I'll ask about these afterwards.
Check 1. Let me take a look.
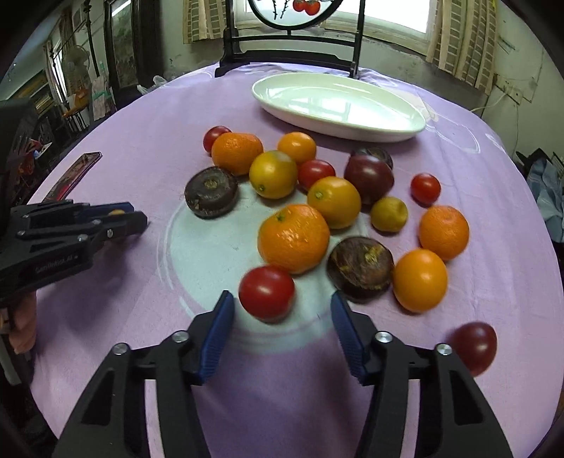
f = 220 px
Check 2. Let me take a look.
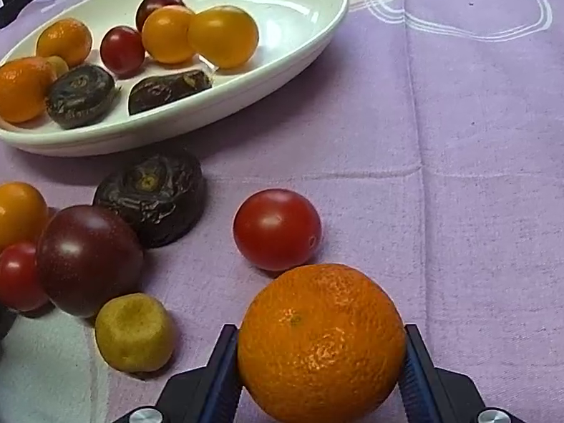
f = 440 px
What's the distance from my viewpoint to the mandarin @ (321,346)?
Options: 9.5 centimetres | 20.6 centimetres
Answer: 9.5 centimetres
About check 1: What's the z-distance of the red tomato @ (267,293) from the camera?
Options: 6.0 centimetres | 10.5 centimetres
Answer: 10.5 centimetres
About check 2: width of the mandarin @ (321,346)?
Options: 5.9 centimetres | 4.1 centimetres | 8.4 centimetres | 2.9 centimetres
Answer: 4.1 centimetres
